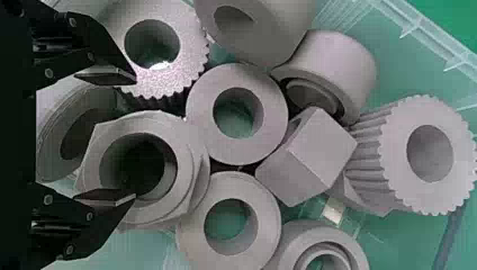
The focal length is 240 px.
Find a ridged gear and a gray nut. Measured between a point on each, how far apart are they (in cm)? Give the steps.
Ridged gear: pixel (398, 180), depth: about 19.9 cm
Gray nut: pixel (298, 171), depth: about 20.3 cm
Gap across the image: about 8.3 cm
Depth gap = 20.3 - 19.9 = 0.4 cm
Total distance = sqrt(gap across the image^2 + depth gap^2) = sqrt(8.3^2 + 0.4^2) = 8.3 cm
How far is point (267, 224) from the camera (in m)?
0.22
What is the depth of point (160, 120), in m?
0.18
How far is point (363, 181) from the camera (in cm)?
22.8
